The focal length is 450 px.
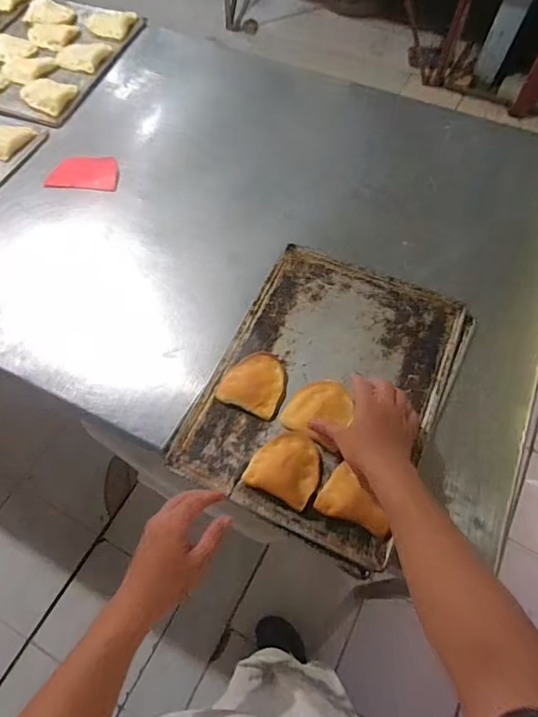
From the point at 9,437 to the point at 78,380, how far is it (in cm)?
94.0

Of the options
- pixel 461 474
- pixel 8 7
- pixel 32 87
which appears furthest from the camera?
pixel 8 7

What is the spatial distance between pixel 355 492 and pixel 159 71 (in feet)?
3.632

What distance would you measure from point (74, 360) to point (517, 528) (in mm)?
1433

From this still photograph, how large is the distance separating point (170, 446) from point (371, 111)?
766 mm

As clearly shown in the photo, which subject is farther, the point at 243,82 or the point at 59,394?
the point at 243,82

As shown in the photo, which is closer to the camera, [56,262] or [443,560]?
[443,560]

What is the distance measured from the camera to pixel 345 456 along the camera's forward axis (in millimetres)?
585

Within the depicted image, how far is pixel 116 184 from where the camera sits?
36.30 inches

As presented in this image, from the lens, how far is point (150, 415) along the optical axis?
69.8cm

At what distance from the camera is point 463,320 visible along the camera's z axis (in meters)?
0.756

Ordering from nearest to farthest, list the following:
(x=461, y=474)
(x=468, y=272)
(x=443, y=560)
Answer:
(x=443, y=560) < (x=461, y=474) < (x=468, y=272)

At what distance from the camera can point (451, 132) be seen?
1002 mm

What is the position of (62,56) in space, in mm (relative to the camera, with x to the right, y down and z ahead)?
(-516, -753, 1089)

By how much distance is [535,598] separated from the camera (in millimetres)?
1373

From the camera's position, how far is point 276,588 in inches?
52.12

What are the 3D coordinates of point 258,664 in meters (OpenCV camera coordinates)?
(-0.016, 0.470, 0.703)

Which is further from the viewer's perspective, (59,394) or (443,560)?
(59,394)

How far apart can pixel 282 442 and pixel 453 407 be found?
10.44 inches

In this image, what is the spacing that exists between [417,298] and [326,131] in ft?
1.419

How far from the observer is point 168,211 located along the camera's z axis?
0.899 metres

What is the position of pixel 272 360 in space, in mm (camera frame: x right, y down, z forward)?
(6, 4, 714)

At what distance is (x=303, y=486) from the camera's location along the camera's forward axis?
621mm
